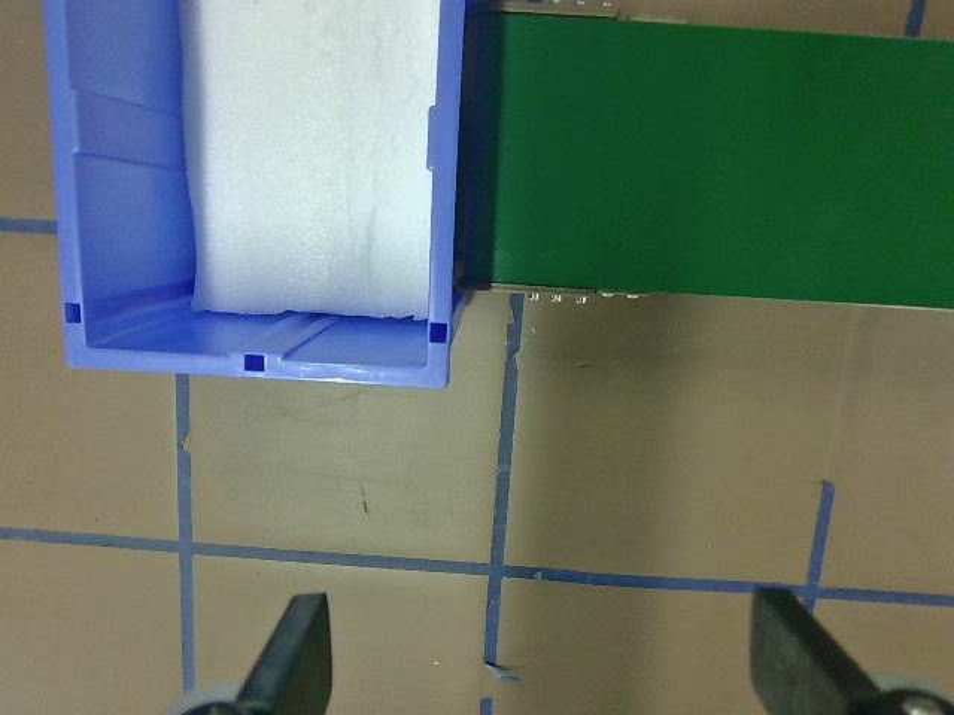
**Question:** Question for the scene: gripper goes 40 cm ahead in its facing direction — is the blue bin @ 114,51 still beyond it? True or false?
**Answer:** false

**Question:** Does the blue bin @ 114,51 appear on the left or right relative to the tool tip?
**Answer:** I'd say left.

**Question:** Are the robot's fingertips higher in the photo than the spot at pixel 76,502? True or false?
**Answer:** False.

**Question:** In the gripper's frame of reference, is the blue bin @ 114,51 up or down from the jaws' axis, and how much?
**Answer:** Approximately 19.8 cm up.

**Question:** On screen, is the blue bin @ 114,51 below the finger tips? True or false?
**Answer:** False.

